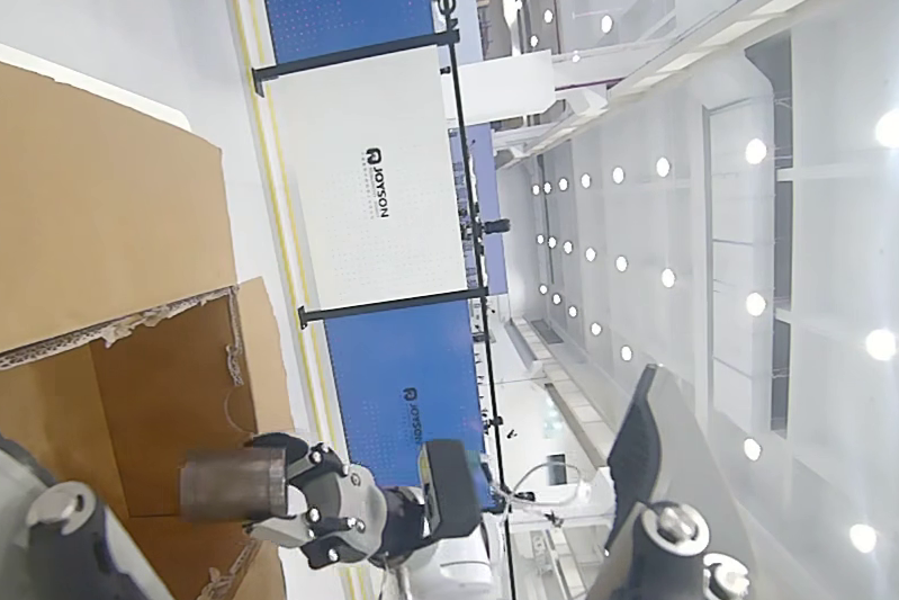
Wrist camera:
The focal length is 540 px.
Tell me the width of the cylinder at 222,484 in the real world. Roughly is fine.
around 5 cm
Tell me which of the cardboard box at 57,274 and the cylinder at 222,484 is more distant from the lens.
the cylinder
I need the length of the cylinder at 222,484. Roughly is fine.
around 7 cm
Now find how far the cylinder at 222,484 is from the cardboard box at 57,274. Roughly is fine.
around 17 cm
